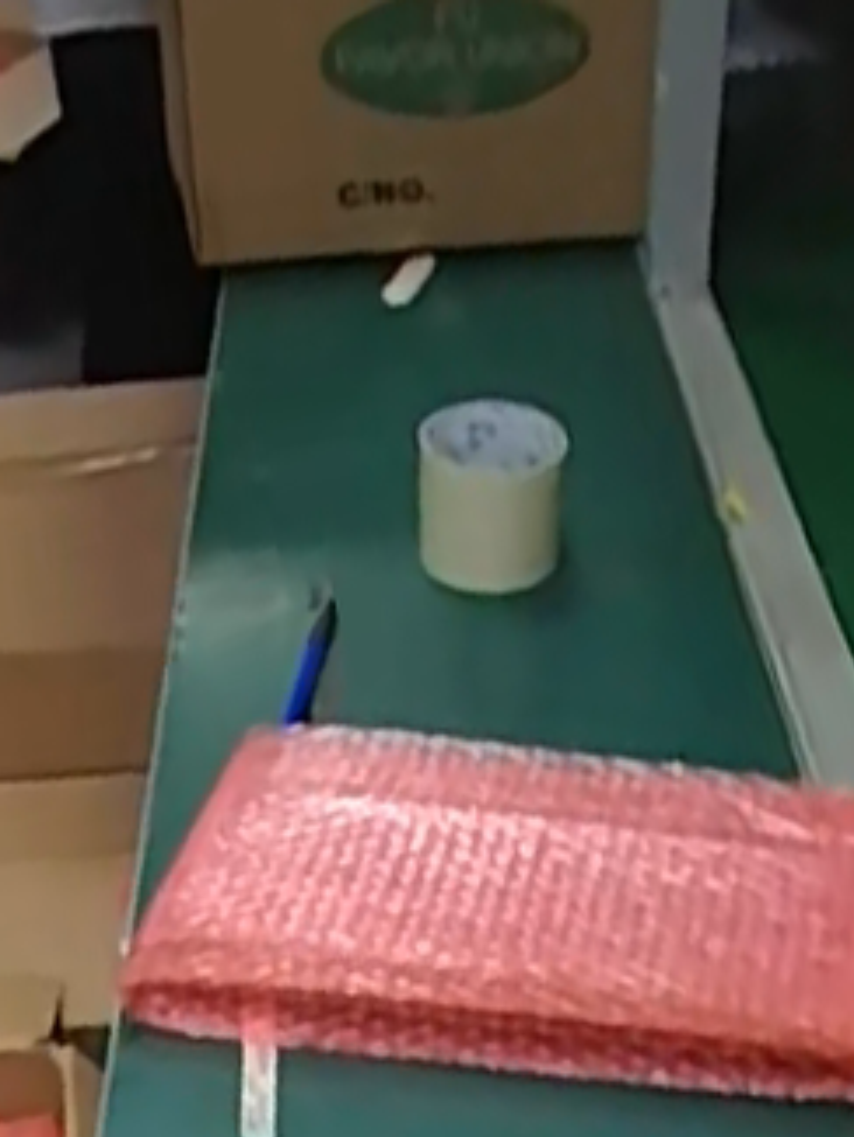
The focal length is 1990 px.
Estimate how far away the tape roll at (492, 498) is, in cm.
108.3
